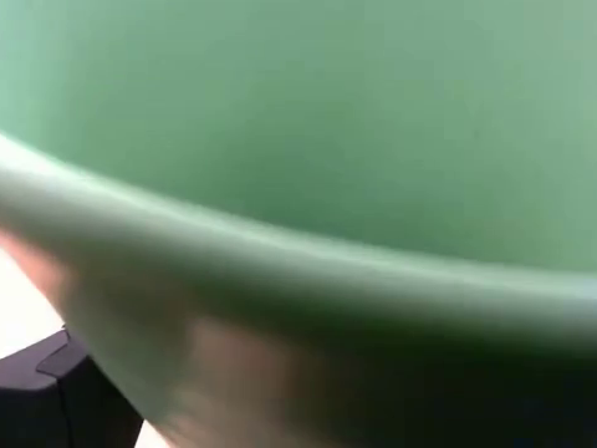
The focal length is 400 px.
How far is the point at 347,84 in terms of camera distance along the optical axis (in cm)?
12.4

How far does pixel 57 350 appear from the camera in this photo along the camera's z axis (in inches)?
2.47

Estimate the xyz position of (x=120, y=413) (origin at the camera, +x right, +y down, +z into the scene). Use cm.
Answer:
(-3.5, 3.7, 7.4)

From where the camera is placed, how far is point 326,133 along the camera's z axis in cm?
12.6

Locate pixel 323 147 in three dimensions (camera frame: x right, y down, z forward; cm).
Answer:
(0.8, -2.4, 12.6)

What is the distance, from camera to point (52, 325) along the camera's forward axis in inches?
6.72

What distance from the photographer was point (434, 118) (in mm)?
125

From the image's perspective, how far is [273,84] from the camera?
0.393 ft

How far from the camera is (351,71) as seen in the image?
124mm

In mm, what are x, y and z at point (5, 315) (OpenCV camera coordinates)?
(-133, 42, 170)

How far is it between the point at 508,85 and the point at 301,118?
2.38 inches

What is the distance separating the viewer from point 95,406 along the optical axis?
0.066m

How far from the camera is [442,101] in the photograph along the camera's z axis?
0.407 ft

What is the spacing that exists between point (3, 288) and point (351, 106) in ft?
0.625
